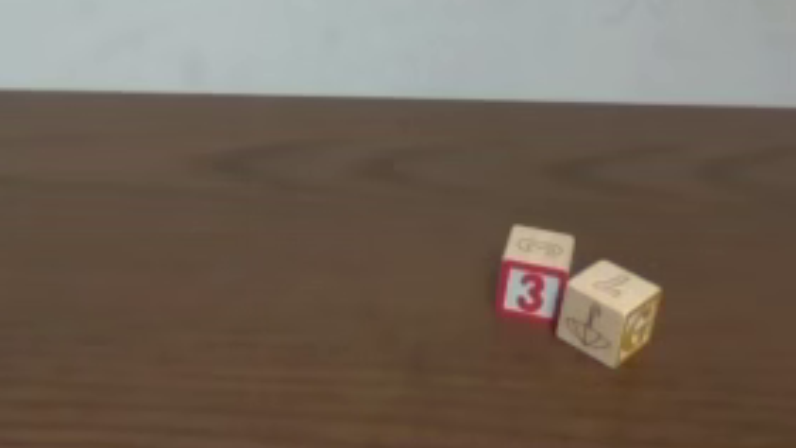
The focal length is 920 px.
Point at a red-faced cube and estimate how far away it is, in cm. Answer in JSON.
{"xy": [536, 262], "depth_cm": 40.1}
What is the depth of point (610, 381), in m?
0.384
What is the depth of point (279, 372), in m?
0.375
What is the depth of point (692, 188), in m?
0.535
